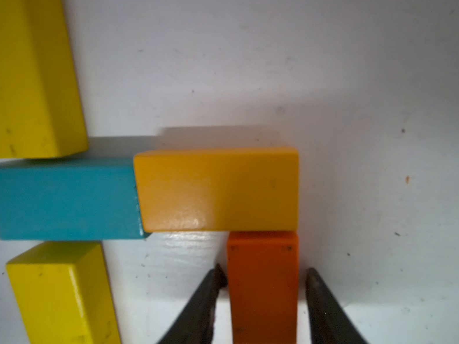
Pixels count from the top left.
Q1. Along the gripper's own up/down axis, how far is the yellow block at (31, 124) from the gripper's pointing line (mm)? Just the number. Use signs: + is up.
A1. 70

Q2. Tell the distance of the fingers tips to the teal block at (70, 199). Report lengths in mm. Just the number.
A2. 84

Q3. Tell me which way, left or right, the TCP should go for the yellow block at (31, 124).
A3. left

